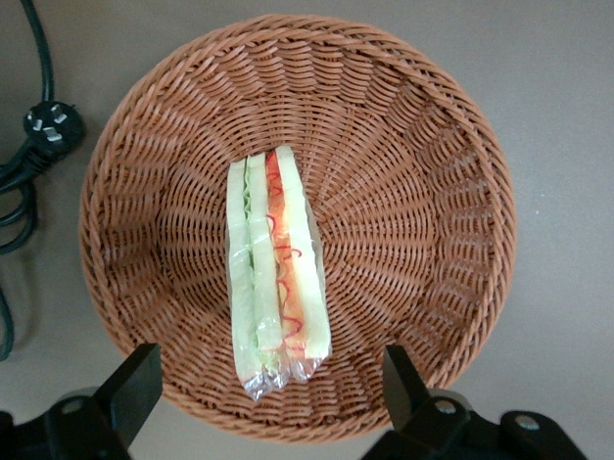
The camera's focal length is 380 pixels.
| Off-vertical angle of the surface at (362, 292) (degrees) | 82 |
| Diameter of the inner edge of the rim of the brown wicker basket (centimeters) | 27.2 |
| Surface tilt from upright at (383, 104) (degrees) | 27 |
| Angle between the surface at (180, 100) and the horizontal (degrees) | 61 |
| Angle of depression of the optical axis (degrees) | 80 |
